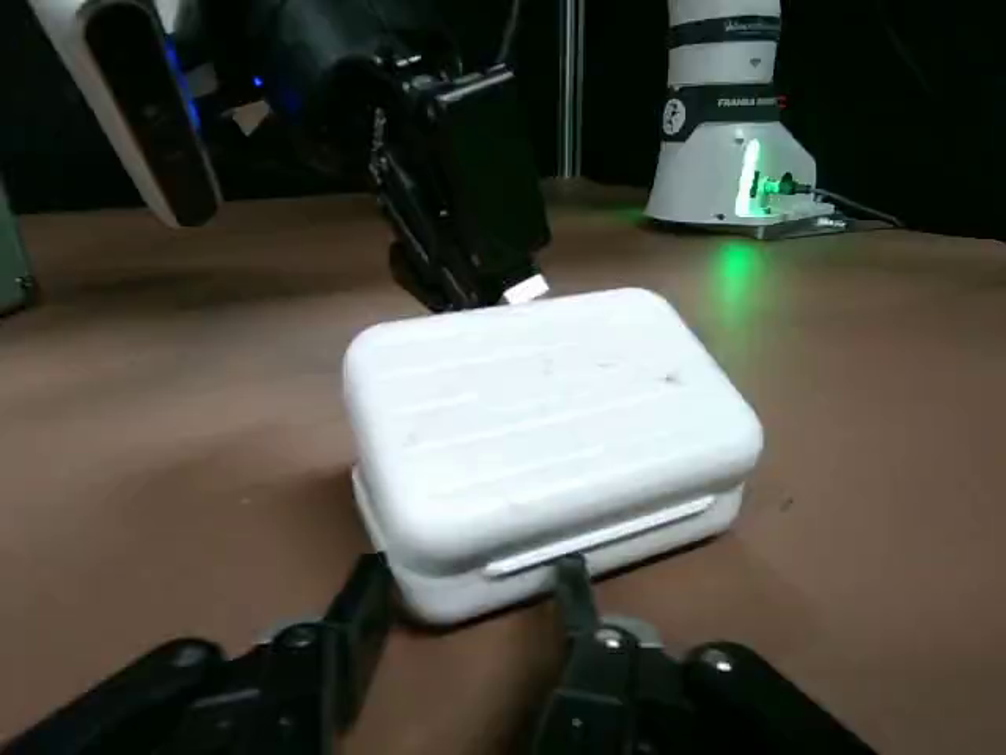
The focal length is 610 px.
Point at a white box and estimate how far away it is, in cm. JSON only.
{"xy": [532, 433], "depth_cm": 15.5}
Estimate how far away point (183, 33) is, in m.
0.265
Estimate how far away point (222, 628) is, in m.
0.159
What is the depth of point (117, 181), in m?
1.043
